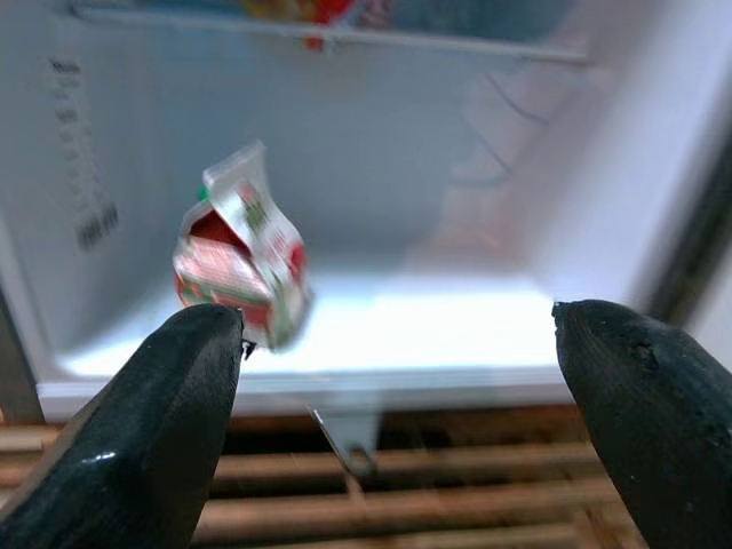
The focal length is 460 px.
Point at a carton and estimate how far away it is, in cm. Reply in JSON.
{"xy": [241, 263], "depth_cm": 25.1}
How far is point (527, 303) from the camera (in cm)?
35.1
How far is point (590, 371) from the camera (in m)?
0.09
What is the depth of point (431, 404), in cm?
28.2
